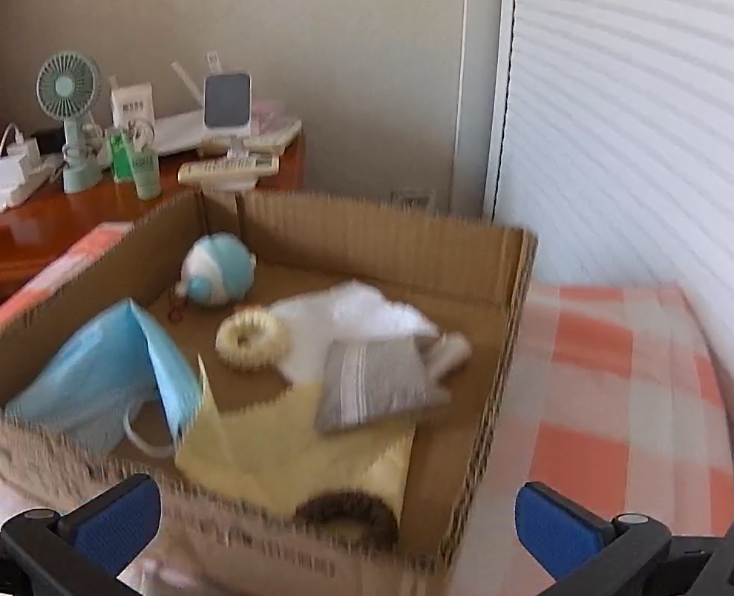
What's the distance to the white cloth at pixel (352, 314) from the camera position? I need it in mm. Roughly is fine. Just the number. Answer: 347
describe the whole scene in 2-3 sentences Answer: An open cardboard box sits on an orange and white checkered cover, with a blue face mask, a blue and white ball, yellow and white cloths, a gray folded fabric item, and cream and brown fuzzy rings inside. Behind it on the left is a reddish-brown desk with a small green fan, tubes and other clutter, and white ridged blinds or a shutter are on the right. Two black gripper fingers with blue pads show at the bottom corners.
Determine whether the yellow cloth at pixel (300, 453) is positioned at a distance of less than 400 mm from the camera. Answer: Yep
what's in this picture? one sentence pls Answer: An open cardboard box holding a few soft items, such as a blue face mask and some cloths, sits on a checkered cover next to a cluttered desk.
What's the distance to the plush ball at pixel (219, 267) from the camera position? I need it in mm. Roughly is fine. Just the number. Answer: 339
